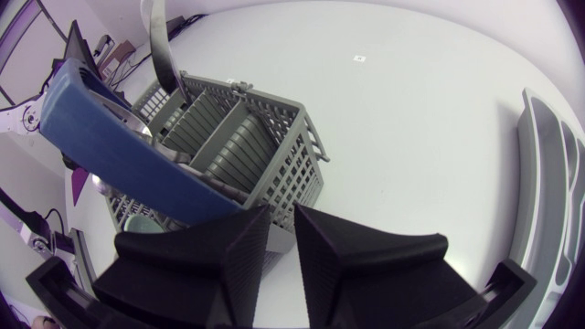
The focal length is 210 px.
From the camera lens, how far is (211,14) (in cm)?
72.2

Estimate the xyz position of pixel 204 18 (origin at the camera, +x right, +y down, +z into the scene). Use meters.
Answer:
(-0.349, -0.592, 0.719)

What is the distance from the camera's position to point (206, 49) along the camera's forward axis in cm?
49.3

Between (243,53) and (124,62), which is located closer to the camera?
(243,53)

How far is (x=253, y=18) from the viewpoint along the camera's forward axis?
509 mm

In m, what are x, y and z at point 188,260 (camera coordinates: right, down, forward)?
(-0.022, 0.024, 0.040)

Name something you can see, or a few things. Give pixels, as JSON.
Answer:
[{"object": "blue handle", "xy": [120, 145]}]

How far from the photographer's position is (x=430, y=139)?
0.644ft

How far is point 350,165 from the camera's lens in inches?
8.43

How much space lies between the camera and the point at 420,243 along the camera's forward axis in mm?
42

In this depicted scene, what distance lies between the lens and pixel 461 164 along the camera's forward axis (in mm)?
169

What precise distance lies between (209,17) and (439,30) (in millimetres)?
818

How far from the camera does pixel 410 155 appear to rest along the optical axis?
196 mm

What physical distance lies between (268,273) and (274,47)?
0.39 metres

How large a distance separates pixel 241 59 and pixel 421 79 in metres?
0.34

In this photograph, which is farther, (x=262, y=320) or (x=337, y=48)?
(x=337, y=48)

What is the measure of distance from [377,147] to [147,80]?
0.69m

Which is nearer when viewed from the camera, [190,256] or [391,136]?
[190,256]
